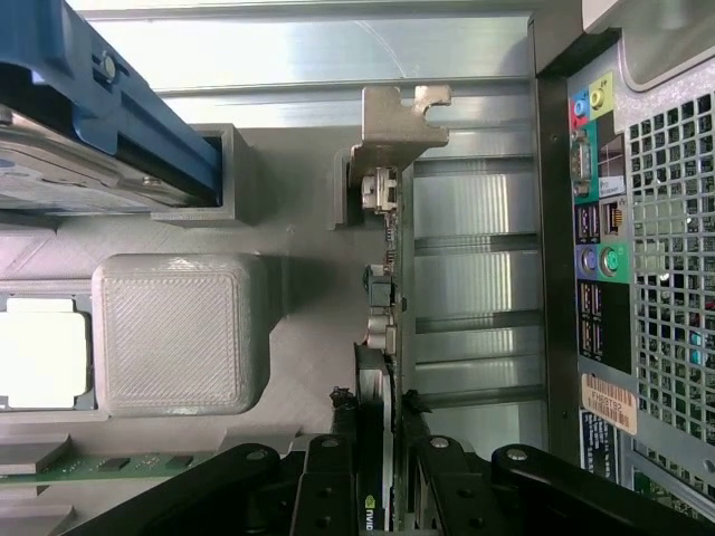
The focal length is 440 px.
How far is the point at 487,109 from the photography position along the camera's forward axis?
22.3 cm

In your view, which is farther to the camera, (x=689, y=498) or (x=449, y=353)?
(x=449, y=353)

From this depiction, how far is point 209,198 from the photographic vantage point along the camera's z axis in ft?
0.558

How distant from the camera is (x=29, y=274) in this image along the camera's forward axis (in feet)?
0.675

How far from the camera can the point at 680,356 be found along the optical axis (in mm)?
152

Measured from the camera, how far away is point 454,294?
0.226m

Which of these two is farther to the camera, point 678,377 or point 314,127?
point 314,127

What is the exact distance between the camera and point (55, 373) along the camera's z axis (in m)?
0.195

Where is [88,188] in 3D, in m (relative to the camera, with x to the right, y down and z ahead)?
(-0.084, -0.027, 0.136)

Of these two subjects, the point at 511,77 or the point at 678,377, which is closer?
the point at 678,377

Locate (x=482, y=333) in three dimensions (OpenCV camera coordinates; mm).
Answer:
(65, 31, 228)

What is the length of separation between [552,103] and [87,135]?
0.642 ft

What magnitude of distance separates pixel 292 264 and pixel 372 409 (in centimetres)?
9.7

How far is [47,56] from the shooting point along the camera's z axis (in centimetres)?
7.2

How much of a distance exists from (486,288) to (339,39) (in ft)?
0.478

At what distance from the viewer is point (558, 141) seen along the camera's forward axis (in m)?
0.207

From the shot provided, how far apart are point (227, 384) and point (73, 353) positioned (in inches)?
6.29
